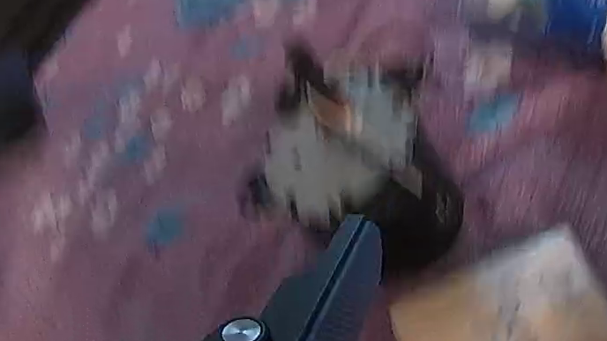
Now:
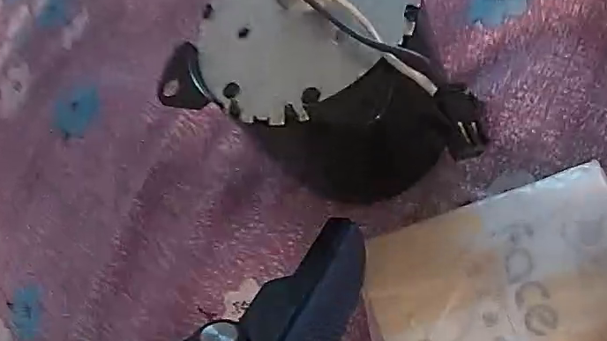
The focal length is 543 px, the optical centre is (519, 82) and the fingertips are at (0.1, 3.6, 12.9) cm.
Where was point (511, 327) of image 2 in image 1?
out of view
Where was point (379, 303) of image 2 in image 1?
out of view
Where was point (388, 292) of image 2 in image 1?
[414, 336]
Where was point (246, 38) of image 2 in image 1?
[298, 161]
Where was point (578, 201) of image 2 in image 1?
[551, 256]
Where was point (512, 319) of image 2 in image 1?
out of view
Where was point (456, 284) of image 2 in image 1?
[464, 325]
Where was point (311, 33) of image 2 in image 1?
[344, 151]
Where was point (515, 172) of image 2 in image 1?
[508, 244]
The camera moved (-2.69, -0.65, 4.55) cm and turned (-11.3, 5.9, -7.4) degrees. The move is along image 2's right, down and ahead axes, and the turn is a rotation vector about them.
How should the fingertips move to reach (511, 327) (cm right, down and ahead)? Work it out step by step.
In image 1: out of view, so can't triangulate
Depth ≈ 11.2 cm
Right of the camera ≈ -0.2 cm
Down from the camera ≈ 5.4 cm
From the fingertips = (right, down, depth) − fingertips = (-0.2, 5.4, 11.2) − (0.1, 3.6, 12.9) = (-0.3, 1.8, -1.7) cm
Between the fingers? maybe
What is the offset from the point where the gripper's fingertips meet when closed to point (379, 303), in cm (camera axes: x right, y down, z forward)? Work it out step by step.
In image 1: out of view, so can't triangulate
Depth ≈ 11.7 cm
Right of the camera ≈ -3.3 cm
Down from the camera ≈ 5.2 cm
From the fingertips = (right, down, depth) − fingertips = (-3.3, 5.2, 11.7) − (0.1, 3.6, 12.9) = (-3.4, 1.6, -1.2) cm
Between the fingers? maybe
